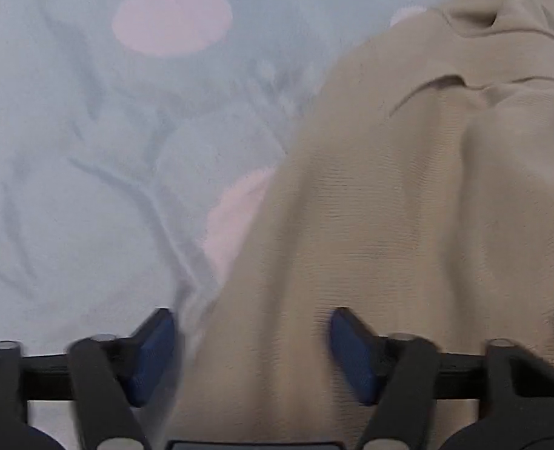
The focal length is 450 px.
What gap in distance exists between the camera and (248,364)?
0.460 feet

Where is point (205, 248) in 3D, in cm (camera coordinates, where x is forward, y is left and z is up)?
(19.4, 3.1, -1.0)

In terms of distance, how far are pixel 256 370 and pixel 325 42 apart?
0.662 ft

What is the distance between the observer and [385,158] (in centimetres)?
17.7

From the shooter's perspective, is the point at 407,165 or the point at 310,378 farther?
the point at 407,165

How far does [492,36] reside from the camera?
0.24 metres

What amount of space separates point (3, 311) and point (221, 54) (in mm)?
176

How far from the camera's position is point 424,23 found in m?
0.25

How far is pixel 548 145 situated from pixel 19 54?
0.28 m

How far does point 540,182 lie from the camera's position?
0.513ft

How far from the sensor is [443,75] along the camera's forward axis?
216 mm

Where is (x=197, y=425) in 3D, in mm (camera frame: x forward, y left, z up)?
(139, 26, -68)

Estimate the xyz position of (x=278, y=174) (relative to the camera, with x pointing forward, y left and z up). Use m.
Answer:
(0.171, -0.001, 0.019)

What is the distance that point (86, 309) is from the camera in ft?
0.56

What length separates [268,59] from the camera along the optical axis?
0.802 feet

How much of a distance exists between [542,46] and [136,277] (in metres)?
0.26

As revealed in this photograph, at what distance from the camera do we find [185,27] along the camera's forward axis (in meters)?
0.24

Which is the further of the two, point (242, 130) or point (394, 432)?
point (242, 130)

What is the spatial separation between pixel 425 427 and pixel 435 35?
0.778ft

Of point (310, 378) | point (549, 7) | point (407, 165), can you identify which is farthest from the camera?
point (549, 7)

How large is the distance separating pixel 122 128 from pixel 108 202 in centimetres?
4.1

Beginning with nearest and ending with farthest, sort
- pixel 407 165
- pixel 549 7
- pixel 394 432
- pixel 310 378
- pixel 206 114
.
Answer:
pixel 394 432 < pixel 310 378 < pixel 407 165 < pixel 206 114 < pixel 549 7

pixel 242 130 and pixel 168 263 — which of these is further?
pixel 242 130
